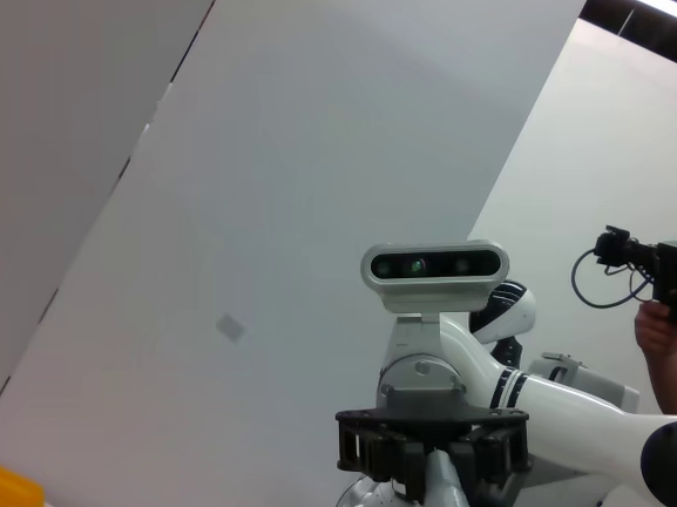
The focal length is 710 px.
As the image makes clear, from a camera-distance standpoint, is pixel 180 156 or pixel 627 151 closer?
pixel 180 156

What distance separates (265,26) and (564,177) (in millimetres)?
2286

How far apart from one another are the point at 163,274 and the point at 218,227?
84 millimetres

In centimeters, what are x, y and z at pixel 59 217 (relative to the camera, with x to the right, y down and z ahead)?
(-29.0, -3.7, 74.0)

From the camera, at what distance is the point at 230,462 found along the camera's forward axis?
0.813m

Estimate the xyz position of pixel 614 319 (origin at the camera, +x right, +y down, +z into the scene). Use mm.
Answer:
(1089, 263, 2881)

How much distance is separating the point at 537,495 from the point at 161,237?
148.1cm

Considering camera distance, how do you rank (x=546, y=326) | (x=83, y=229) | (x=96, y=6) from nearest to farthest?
(x=96, y=6), (x=83, y=229), (x=546, y=326)

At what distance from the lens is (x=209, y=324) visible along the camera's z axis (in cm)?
82.3

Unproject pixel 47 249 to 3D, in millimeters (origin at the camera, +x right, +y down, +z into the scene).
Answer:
(-306, -4, 750)

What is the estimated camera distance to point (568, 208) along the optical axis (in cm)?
290.2

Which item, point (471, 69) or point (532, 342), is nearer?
point (471, 69)

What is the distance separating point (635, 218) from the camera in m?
2.939

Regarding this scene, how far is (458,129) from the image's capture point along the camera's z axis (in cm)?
85.2

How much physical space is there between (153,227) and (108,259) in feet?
0.208

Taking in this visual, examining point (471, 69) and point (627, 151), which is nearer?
point (471, 69)

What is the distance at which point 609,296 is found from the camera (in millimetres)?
2900

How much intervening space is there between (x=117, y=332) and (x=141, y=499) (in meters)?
0.189

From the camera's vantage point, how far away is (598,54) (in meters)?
3.002

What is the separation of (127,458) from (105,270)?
215 mm

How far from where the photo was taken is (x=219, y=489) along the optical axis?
81.1cm

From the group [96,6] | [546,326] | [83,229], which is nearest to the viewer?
[96,6]

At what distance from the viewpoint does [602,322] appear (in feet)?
9.417
